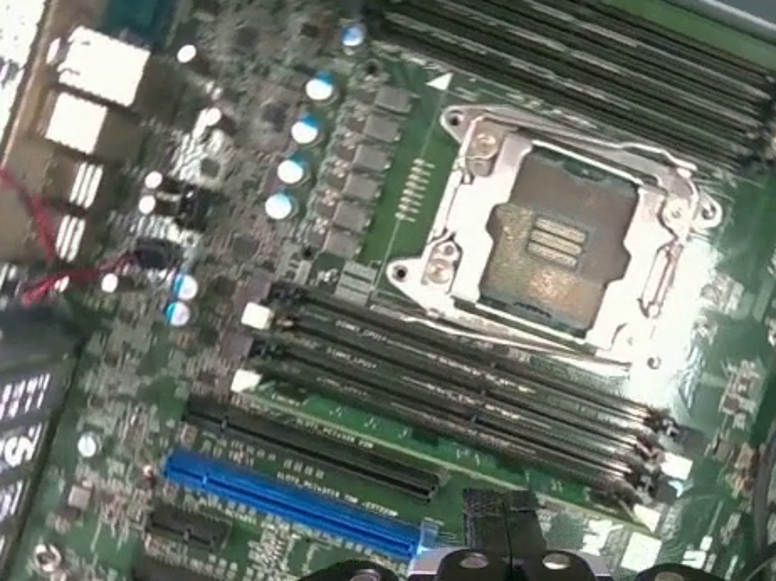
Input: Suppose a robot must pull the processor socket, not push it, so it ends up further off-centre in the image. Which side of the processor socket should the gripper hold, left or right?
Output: Right
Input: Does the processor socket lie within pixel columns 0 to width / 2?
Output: No
